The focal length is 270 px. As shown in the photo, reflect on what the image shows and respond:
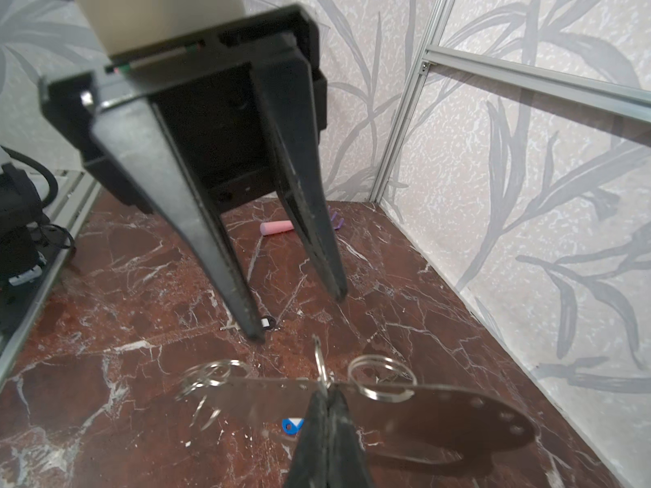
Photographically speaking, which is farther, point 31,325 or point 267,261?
point 267,261

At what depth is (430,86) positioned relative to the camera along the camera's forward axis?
2.355ft

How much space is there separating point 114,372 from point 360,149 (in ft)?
2.397

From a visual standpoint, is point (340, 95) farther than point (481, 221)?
Yes

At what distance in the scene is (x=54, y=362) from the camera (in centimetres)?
31.6

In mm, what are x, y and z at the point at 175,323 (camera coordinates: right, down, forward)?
(-214, 107, 391)

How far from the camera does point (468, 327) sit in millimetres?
531

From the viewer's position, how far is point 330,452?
0.067m

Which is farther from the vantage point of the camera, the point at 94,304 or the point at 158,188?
the point at 94,304

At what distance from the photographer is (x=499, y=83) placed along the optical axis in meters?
0.557

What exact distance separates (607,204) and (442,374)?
345 mm

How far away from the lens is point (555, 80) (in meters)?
0.439

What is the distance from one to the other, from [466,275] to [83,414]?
2.227 ft

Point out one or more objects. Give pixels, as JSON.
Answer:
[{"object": "keyring", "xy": [450, 414]}]

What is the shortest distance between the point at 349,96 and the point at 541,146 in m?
0.443

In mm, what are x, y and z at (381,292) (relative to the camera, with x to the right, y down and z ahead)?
(111, 91, 548)

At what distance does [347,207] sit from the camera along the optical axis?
2.607 ft

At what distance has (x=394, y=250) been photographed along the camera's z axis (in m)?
0.684
